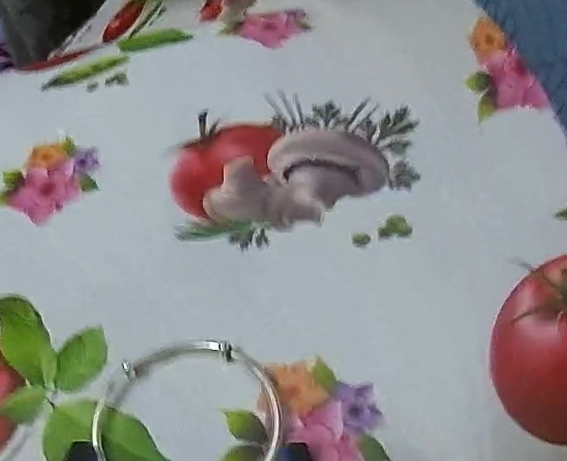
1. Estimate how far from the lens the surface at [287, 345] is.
Approximately 19.3 centimetres.
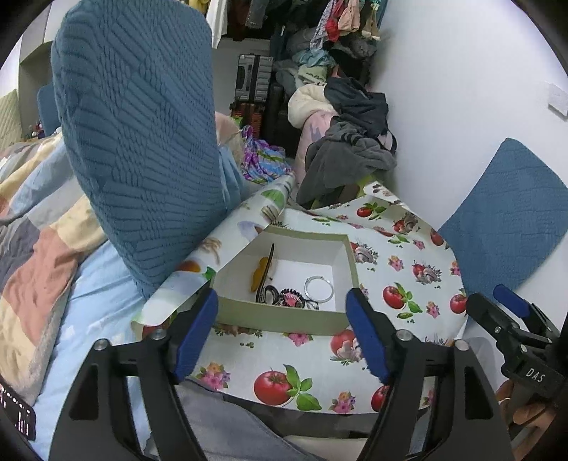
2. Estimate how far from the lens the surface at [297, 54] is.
Approximately 128.6 centimetres.
